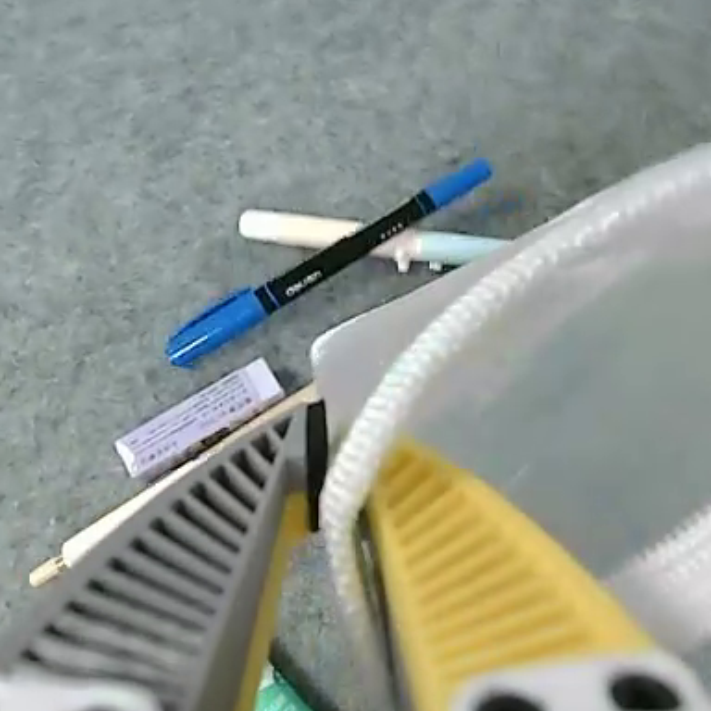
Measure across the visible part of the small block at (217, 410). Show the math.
Real span ≈ 6.2 cm
Endpoints: (123, 466), (275, 377)
Apparent span = √((275 − 123)² + (466 − 377)²) = 176 px
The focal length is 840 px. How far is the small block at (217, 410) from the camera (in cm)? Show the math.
Distance from the camera = focal length × real span / apparent span = 840 × 6.2 / 176 = 29.6 cm
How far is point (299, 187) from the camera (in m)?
0.344
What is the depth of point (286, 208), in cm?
34.1
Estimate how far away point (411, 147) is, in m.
0.350
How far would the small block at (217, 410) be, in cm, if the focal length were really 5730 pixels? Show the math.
Distance from the camera = focal length × real span / apparent span = 5730 × 6.2 / 176 = 201.9 cm
